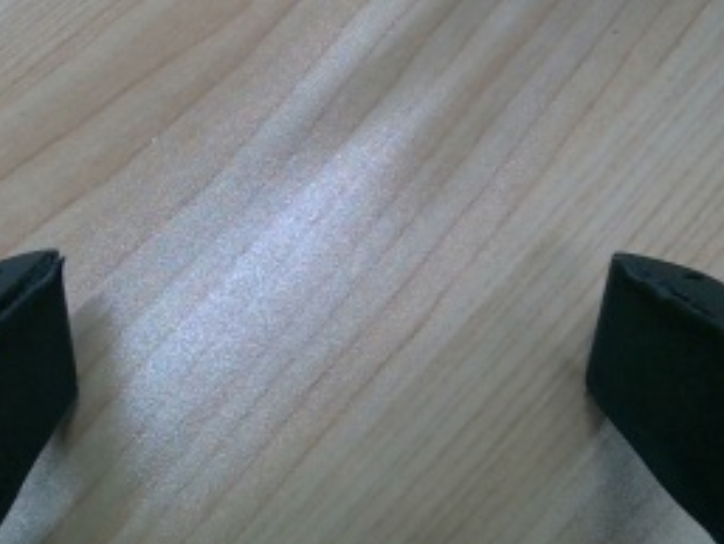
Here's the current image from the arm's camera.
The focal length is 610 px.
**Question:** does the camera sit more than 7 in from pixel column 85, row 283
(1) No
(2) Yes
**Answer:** (1)

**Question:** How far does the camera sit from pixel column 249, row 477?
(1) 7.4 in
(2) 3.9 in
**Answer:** (2)

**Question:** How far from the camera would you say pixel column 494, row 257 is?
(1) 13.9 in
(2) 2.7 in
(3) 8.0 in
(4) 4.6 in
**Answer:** (4)

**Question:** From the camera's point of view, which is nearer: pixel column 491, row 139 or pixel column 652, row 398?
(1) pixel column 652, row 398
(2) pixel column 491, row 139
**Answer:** (1)

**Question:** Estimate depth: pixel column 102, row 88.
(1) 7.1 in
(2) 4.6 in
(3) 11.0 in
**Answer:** (2)

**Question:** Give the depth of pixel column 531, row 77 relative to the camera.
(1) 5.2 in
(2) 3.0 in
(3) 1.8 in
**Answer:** (1)

